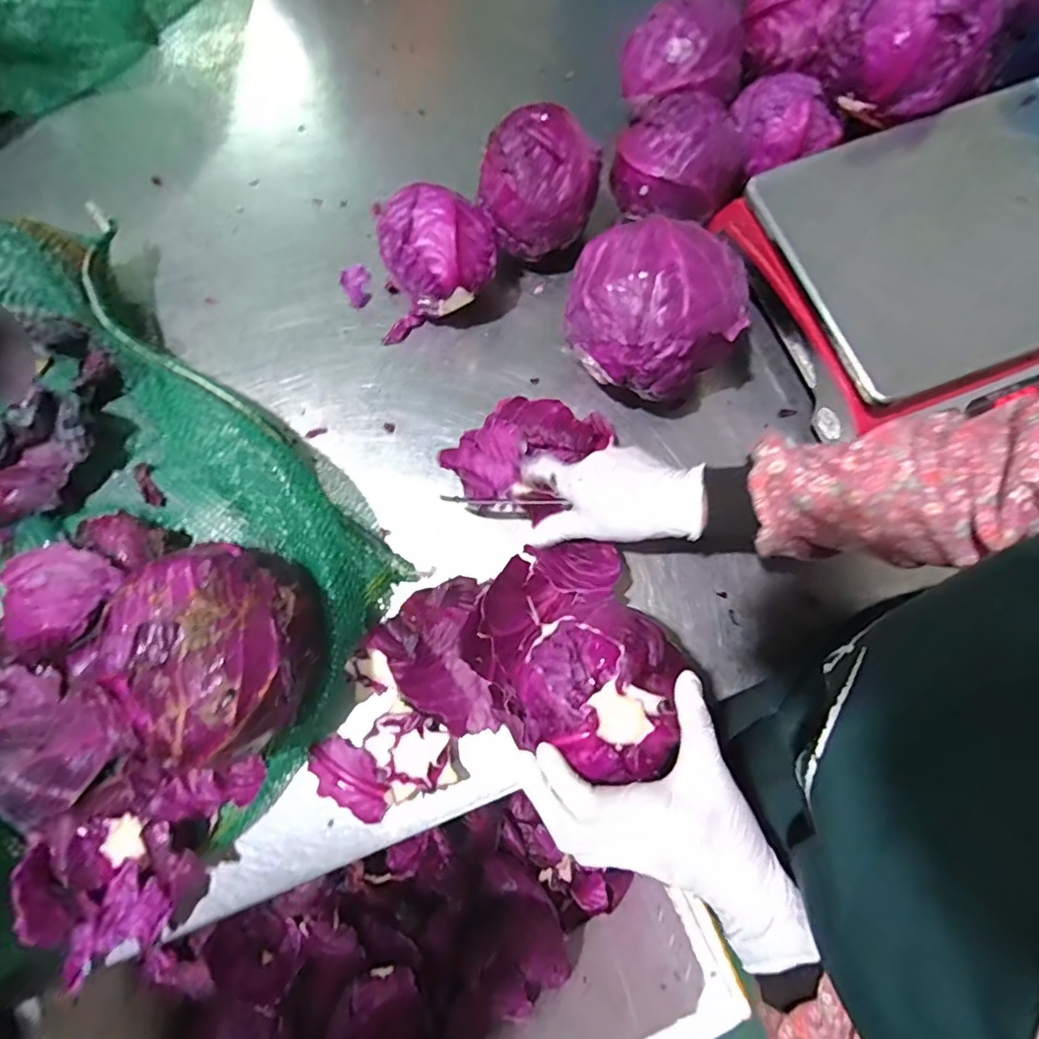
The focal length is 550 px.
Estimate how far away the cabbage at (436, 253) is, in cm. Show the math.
Edges: (404, 186), (404, 339)
True size ≈ 14.2 cm
Size in the image = 339 − 186 = 153 px
Distance from the camera = focal length × true size / size in the image = 550 × 14.2 / 153 = 51.0 cm
